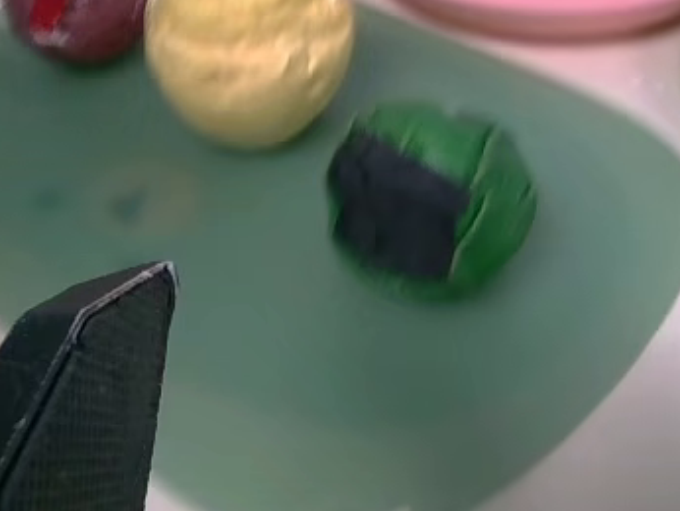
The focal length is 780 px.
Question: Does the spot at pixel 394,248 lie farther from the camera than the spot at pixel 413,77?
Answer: no

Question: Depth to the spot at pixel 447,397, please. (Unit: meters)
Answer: 0.206 meters

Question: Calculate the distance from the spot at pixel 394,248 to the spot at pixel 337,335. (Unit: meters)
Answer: 0.033 meters

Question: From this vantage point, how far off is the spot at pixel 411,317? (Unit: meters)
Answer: 0.226 meters

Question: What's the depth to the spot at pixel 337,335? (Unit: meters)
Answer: 0.224 meters

